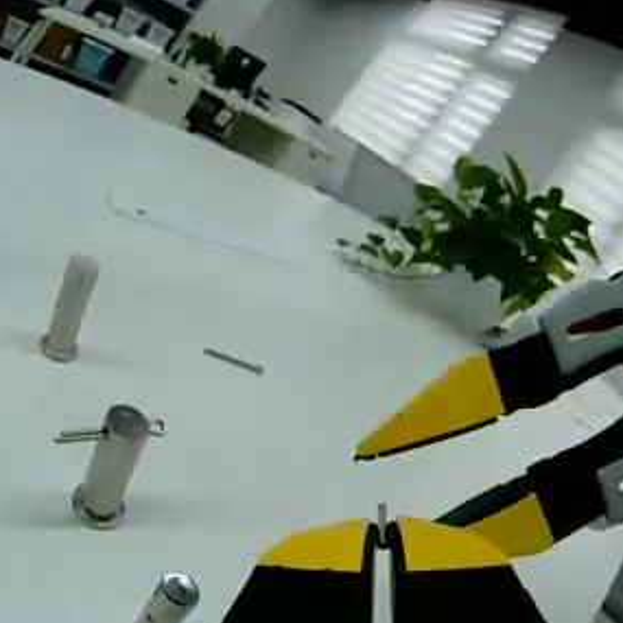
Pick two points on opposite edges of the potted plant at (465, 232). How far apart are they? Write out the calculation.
Real span ≈ 33.1 cm
Edge pixels: (432, 185), (521, 310)
Span in the image = √((521 − 432)² + (310 − 185)²) = 153 px
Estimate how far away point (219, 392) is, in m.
0.322
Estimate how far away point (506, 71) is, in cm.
302.9
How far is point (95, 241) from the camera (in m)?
0.368
